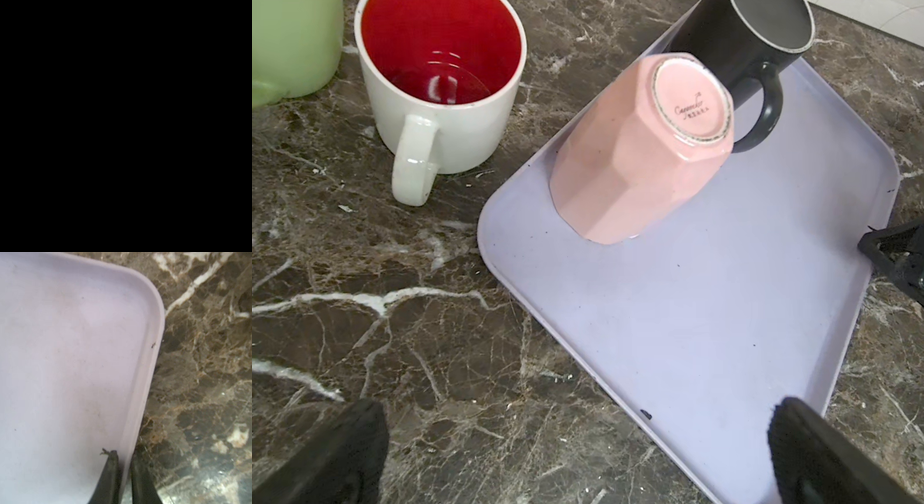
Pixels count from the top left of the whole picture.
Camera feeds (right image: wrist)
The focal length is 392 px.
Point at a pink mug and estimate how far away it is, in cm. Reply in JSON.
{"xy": [632, 166], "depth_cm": 20.2}
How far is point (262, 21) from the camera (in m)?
0.178
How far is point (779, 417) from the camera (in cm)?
9.2
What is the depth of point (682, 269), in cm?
29.5
